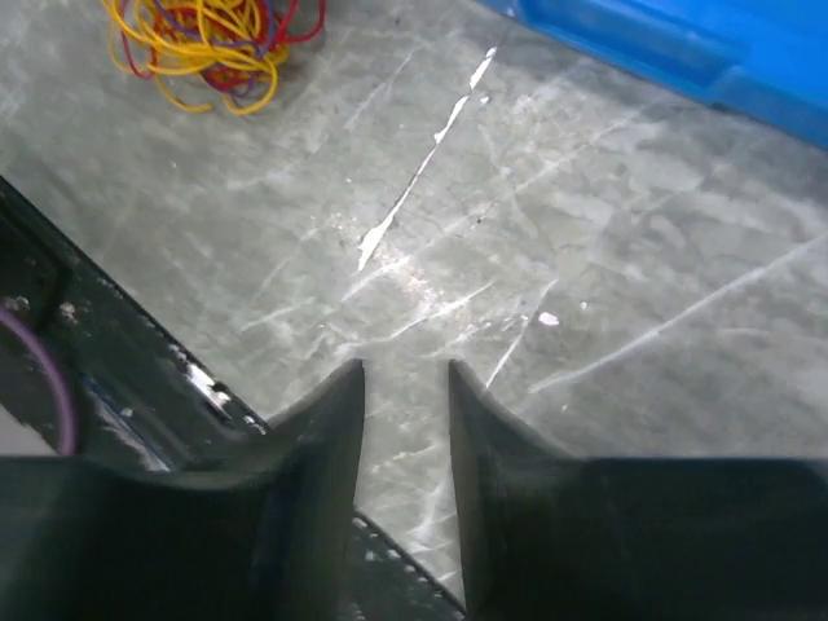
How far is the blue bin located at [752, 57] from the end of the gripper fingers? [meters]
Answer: From the fingertips, the distance to the blue bin located at [752, 57] comes to 0.128m.
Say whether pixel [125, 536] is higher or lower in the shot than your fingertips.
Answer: In the shot, pixel [125, 536] appears lower than the fingertips.
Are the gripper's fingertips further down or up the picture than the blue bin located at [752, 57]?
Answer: In the picture, the gripper's fingertips appear further down.
